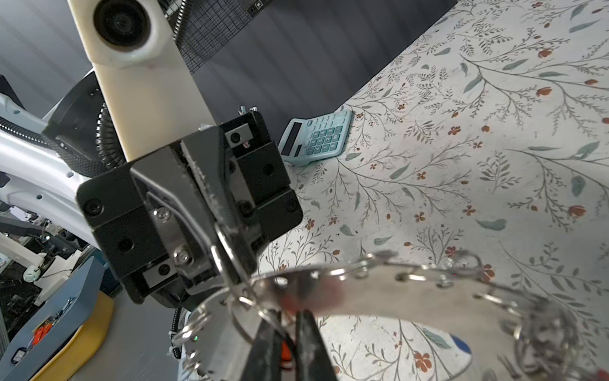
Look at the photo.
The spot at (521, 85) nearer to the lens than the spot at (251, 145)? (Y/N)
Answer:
N
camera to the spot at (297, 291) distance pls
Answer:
0.092 m
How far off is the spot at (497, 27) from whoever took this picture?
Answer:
0.505 m
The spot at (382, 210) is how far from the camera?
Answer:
0.431 m
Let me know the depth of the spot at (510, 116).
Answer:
0.388 m
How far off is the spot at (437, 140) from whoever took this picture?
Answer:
0.442 m
